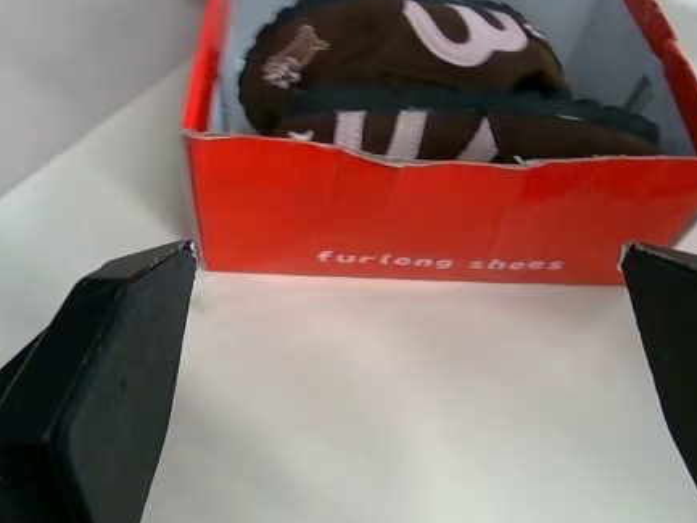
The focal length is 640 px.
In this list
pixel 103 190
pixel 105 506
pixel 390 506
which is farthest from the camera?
pixel 103 190

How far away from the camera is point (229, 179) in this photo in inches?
8.64

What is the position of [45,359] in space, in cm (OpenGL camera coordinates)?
(-3.1, -1.0, -6.7)

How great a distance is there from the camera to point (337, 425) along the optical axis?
0.24 meters

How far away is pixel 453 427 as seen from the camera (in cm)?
24.0

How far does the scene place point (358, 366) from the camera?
0.827 ft

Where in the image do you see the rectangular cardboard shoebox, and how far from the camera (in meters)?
[454, 224], 0.239 meters

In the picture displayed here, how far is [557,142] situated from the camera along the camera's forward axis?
23.8cm

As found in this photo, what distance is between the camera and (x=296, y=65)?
270 millimetres

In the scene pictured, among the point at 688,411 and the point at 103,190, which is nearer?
the point at 688,411

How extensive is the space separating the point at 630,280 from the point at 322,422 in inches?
6.14

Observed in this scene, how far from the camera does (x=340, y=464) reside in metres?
0.23

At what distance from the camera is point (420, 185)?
220mm

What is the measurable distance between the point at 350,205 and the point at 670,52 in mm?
157

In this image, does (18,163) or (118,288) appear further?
(18,163)

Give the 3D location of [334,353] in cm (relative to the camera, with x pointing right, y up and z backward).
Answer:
(-0.6, -3.6, -25.4)

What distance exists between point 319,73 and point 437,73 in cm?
5.1

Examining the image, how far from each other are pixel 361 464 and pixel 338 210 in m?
0.09
